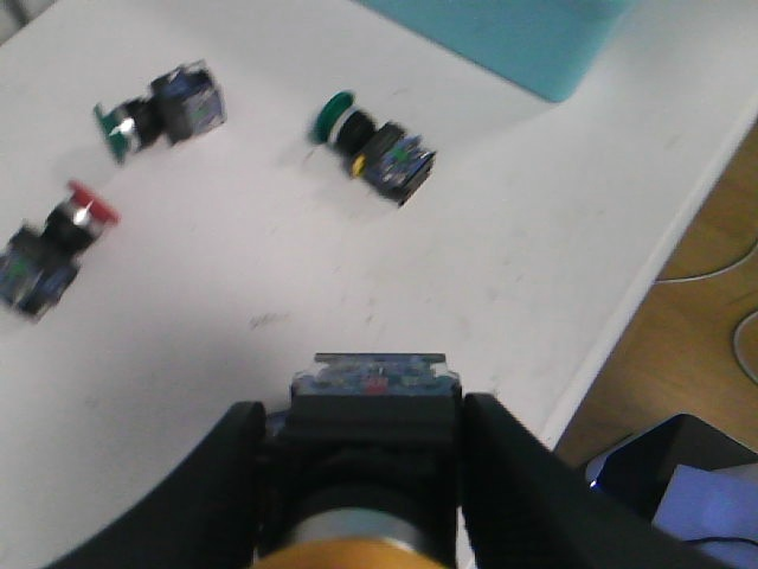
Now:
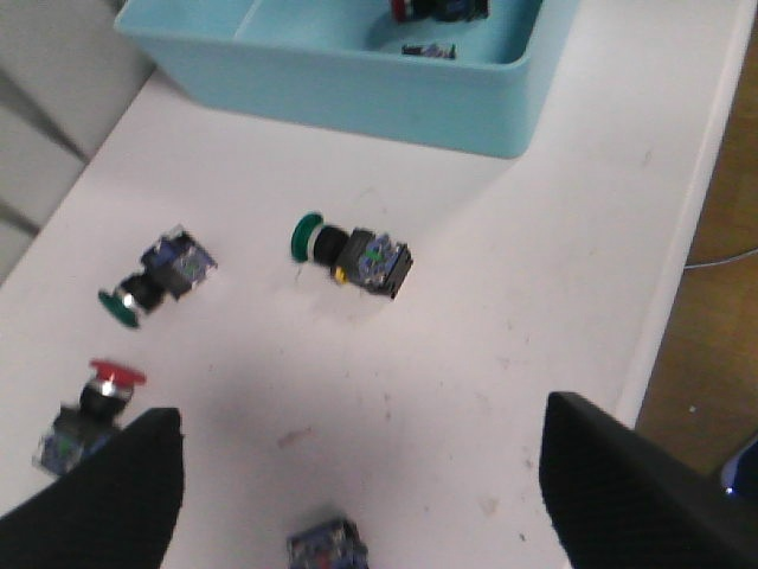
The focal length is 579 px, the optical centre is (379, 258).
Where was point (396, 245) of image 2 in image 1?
[424, 151]
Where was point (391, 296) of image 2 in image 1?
[399, 203]
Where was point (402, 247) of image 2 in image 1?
[430, 154]
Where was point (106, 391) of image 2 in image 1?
[77, 220]
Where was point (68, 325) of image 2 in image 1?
[37, 139]
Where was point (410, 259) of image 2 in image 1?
[429, 170]
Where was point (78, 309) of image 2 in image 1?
[53, 127]
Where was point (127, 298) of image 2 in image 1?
[126, 122]
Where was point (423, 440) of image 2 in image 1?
[401, 344]
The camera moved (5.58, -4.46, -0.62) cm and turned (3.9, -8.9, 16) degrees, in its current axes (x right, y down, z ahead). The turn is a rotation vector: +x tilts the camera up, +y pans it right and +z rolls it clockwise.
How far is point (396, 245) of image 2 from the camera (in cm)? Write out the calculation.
In image 1: (424, 151)
Lens distortion: small
Corrected for the turn = (424, 151) rotated by (-3.9, 8.9, -16) degrees = (488, 168)
Parallax in x = 488 - 396 = 92 px
Pixels from centre = 488 - 379 = 109 px
Depth = (focal length * move right - pixels from centre * move ahead) / parallax = (579 * 5.58 - 109 * (-0.62)) / 92 = (3230.82 - (-67.58)) / 92 = 3298.4 / 92 = 35.9 cm
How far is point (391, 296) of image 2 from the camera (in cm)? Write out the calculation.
In image 1: (399, 203)
Lens distortion: small
Corrected for the turn = (399, 203) rotated by (-3.9, 8.9, -16) degrees = (478, 226)
Parallax in x = 478 - 391 = 87 px
Pixels from centre = 478 - 379 = 99 px
Depth = (focal length * move right - pixels from centre * move ahead) / parallax = (579 * 5.58 - 99 * (-0.62)) / 87 = (3230.82 - (-61.38)) / 87 = 3292.2 / 87 = 37.8 cm
